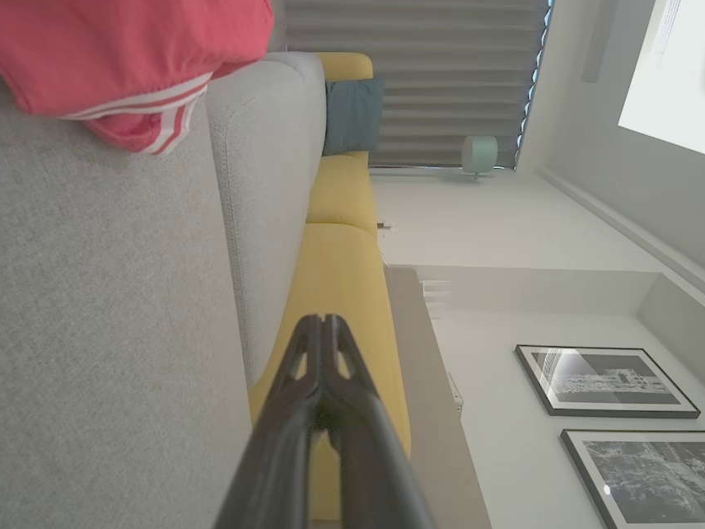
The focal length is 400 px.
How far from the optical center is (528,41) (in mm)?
3499

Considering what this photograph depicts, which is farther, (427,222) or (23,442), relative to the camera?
(427,222)

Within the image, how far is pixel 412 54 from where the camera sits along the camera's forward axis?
11.424 feet

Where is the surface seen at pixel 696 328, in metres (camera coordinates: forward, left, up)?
(1.979, -1.635, -0.305)

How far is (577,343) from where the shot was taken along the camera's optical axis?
211.2 cm

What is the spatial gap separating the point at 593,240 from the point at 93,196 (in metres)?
2.859

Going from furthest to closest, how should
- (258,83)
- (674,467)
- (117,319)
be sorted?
1. (674,467)
2. (258,83)
3. (117,319)

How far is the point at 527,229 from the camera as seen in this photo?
266.1 cm

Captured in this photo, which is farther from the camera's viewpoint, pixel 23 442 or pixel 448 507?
pixel 448 507

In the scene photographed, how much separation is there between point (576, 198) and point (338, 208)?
2.273m

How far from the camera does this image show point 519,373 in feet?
6.215

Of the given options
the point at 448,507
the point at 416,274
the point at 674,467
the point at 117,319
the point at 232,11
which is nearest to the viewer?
the point at 232,11

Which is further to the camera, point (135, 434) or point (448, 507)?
point (448, 507)

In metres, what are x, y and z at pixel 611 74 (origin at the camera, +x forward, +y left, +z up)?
(3.209, -1.936, 1.421)

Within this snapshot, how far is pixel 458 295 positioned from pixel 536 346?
0.457m

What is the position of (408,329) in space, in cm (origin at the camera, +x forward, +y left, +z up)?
(165.7, -22.8, -26.6)

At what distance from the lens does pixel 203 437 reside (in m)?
0.327

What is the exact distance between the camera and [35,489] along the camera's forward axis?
148 millimetres

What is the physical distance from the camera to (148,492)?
234 millimetres

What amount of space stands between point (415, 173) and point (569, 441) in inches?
105.09

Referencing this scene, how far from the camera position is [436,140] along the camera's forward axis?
3837 mm

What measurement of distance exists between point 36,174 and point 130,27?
0.070 meters

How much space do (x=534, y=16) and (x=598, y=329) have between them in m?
2.607
